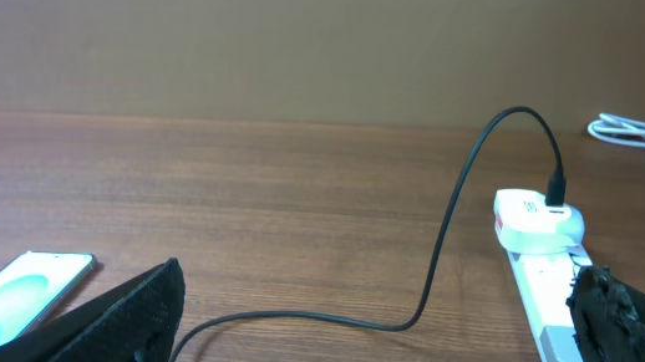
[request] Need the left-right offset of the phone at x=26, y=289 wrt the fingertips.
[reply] left: 28.0 cm
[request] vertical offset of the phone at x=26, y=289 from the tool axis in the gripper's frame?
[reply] down: 17.1 cm
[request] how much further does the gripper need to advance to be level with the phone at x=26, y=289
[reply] ~16.4 cm
